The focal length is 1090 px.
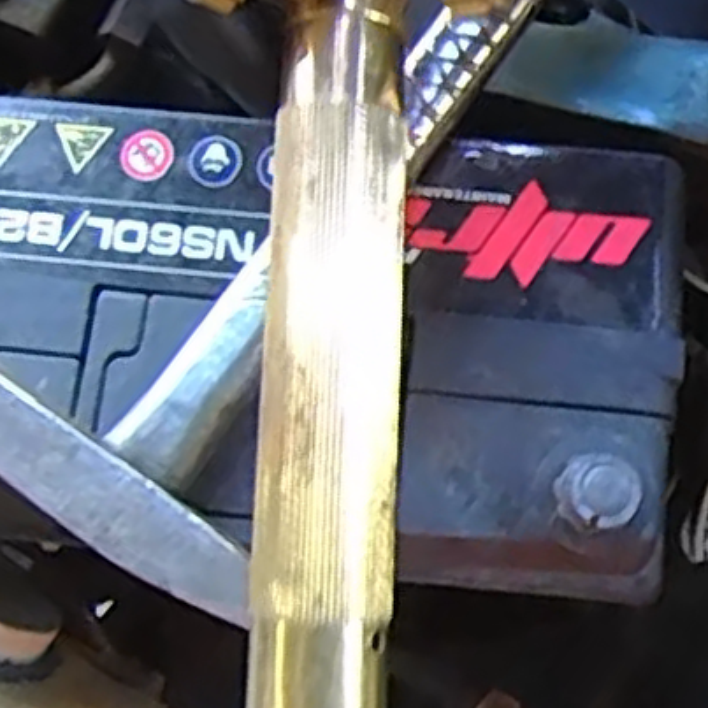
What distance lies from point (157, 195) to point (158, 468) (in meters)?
0.08

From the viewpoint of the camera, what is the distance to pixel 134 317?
0.976 feet

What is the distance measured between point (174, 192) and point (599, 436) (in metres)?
0.13

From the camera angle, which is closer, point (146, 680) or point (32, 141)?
point (32, 141)

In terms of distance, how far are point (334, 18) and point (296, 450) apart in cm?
8.8

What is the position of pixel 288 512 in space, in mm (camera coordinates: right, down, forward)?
(-12, 29, 207)

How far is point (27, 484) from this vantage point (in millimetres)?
267

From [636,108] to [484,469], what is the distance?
4.72 inches

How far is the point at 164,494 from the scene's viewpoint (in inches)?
10.45

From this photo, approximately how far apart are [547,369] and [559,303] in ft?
0.06

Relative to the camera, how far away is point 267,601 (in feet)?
0.69

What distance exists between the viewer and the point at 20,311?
299 mm

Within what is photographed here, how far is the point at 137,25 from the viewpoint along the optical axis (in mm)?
430

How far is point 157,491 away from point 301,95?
0.10m

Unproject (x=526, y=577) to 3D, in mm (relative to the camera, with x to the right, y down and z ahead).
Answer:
(46, 59, 292)

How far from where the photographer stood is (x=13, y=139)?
30.9 centimetres

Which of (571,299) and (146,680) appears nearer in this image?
(571,299)

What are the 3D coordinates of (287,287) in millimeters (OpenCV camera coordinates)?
(-13, -13, 210)

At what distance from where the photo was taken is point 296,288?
0.688 feet

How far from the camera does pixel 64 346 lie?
29.7 centimetres

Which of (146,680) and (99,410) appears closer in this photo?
(99,410)
